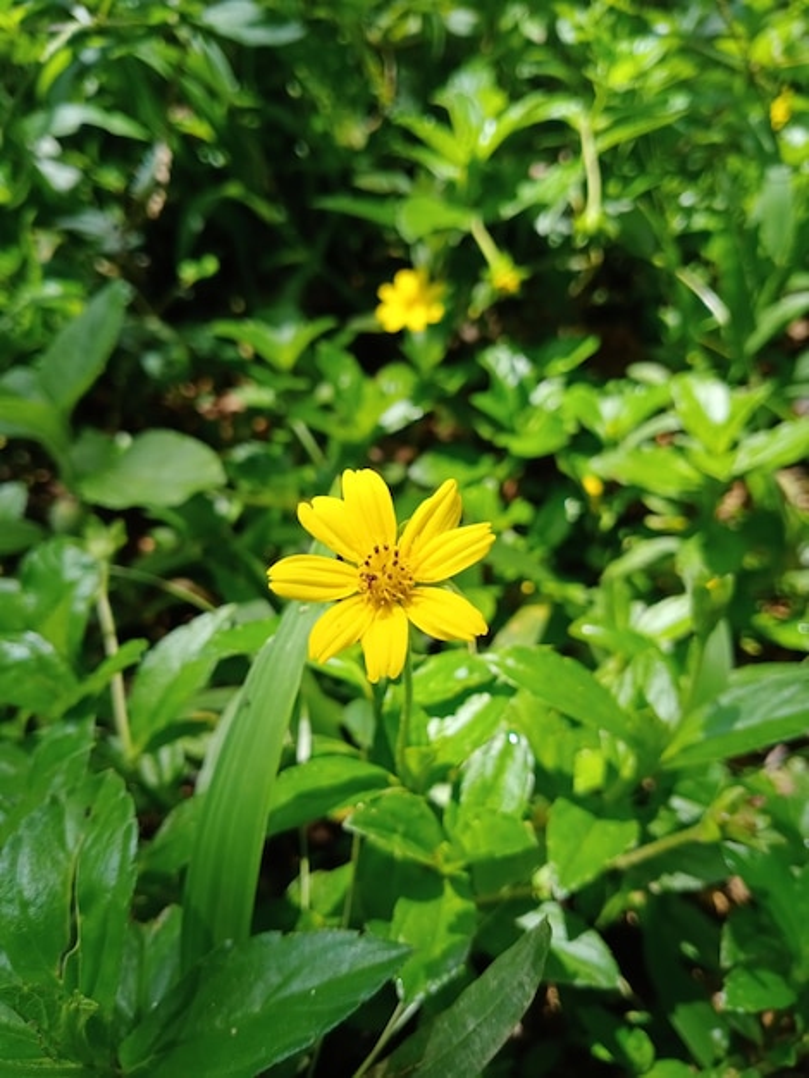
camera range to the green grass blade ... 5.9 in
camera range to the flower center @ (384, 577) ... 5.5 in
camera range to the spot at (742, 83) ... 9.6 in
camera range to the yellow petal @ (312, 579) ... 5.4 in
camera range to the green stem @ (111, 651) ... 7.6 in
camera range to the spot at (200, 167) ... 10.3 in
